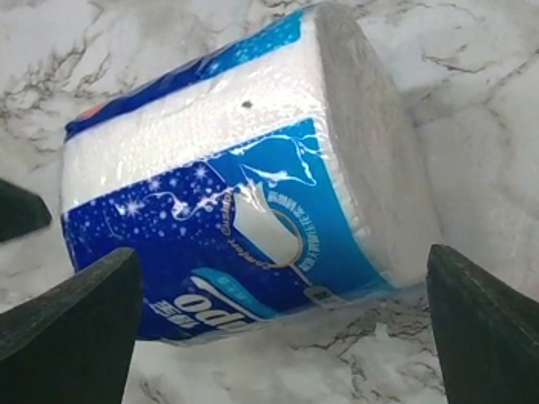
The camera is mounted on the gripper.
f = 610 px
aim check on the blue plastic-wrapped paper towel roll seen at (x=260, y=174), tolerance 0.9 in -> yes
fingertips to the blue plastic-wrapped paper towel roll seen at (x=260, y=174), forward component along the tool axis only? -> around 3.5 cm
